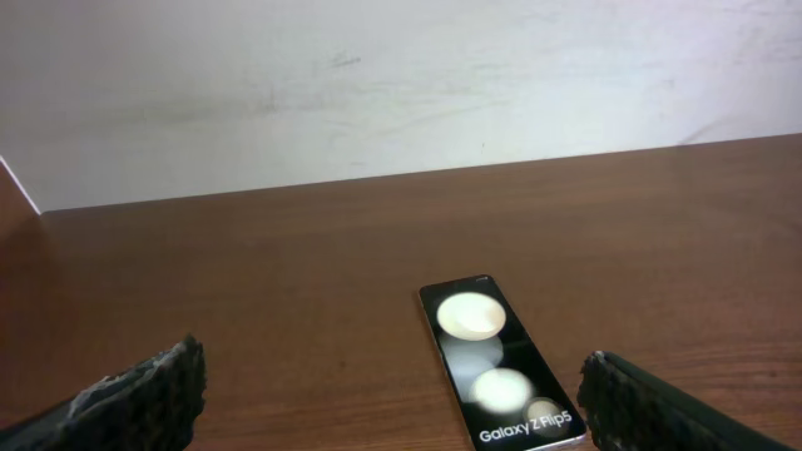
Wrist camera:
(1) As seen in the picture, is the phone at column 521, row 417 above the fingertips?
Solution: no
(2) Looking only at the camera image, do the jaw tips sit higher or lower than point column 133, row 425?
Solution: higher
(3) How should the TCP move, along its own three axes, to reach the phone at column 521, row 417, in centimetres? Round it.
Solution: 8 cm right, 15 cm down and 11 cm forward
